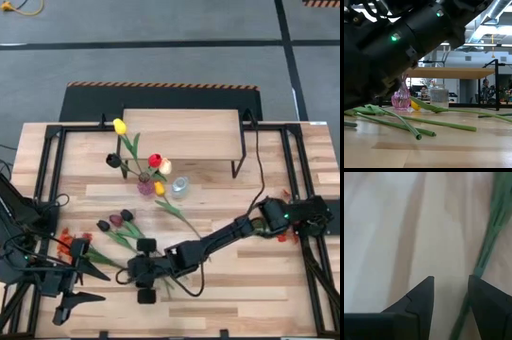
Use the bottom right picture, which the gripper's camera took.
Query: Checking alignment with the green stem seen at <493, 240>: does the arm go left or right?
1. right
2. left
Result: 1. right
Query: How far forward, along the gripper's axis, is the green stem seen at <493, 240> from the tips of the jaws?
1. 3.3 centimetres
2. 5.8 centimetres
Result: 1. 3.3 centimetres
